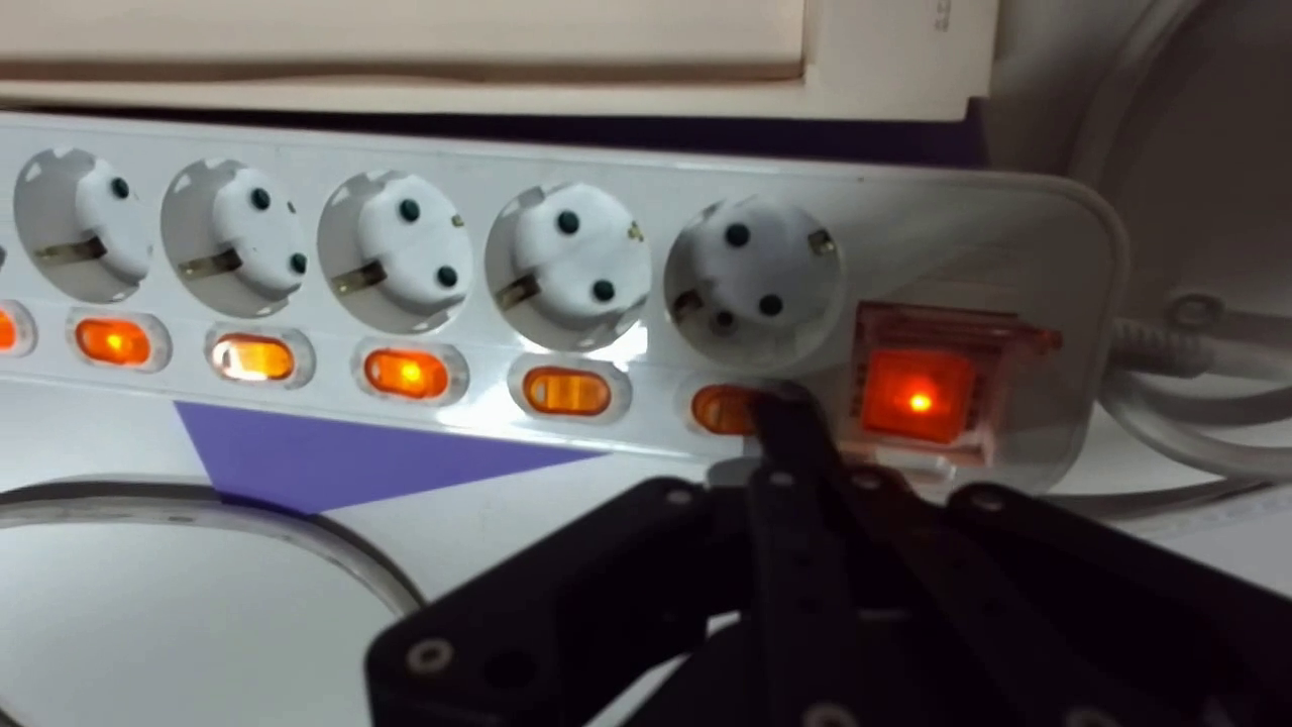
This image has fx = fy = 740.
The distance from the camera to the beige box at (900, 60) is 16 cm.
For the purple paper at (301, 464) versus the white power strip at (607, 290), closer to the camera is the white power strip.
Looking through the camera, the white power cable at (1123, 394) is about 18 cm away.
